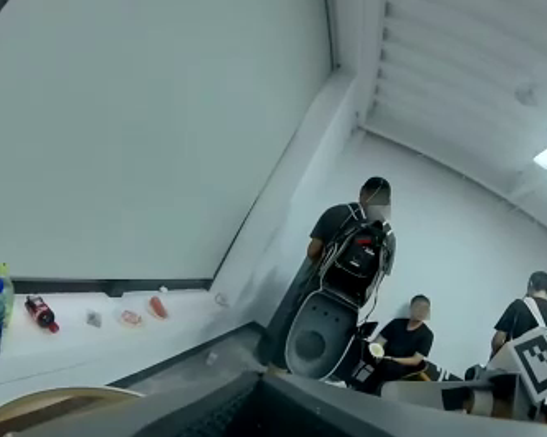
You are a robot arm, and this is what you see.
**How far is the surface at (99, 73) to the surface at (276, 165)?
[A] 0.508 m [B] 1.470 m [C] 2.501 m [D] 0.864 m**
B

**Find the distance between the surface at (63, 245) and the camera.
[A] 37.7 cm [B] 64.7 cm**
B

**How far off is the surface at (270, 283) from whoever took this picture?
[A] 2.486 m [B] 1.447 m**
A

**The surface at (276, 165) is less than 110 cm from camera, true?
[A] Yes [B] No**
B

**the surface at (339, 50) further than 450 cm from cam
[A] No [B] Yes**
A

